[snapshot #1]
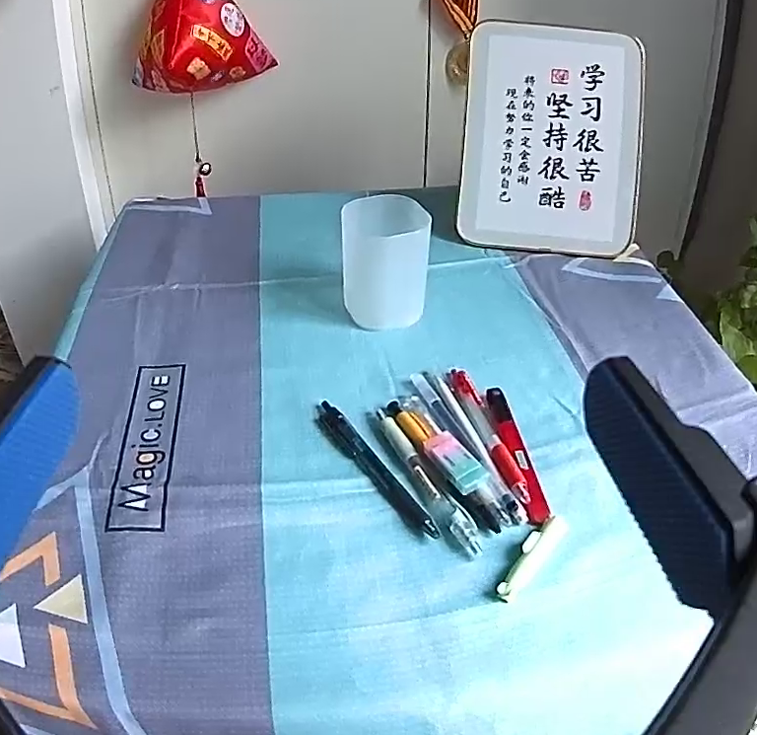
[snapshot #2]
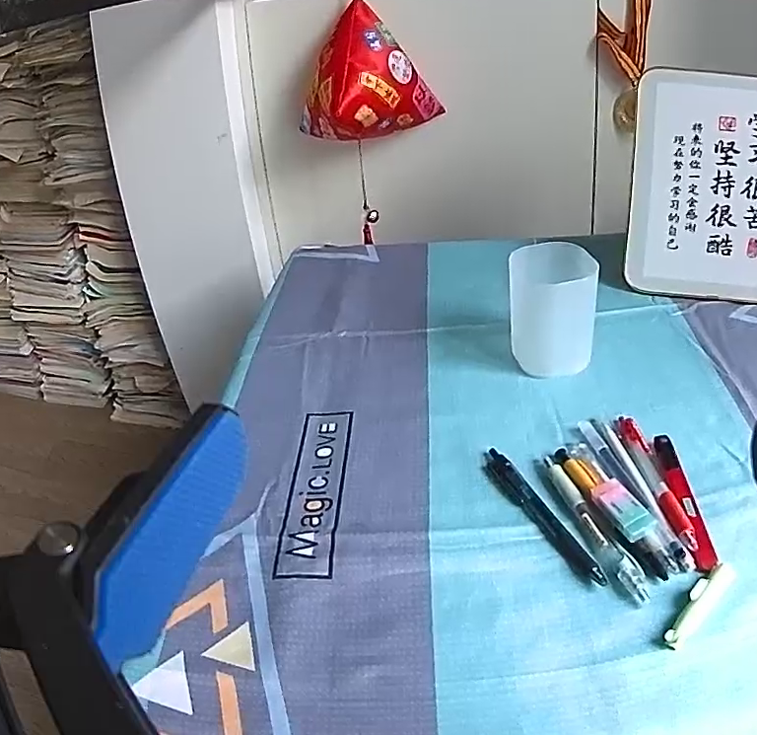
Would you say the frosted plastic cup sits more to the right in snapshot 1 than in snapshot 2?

no

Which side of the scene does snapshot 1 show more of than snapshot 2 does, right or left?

right

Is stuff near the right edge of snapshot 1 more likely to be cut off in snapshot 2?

yes

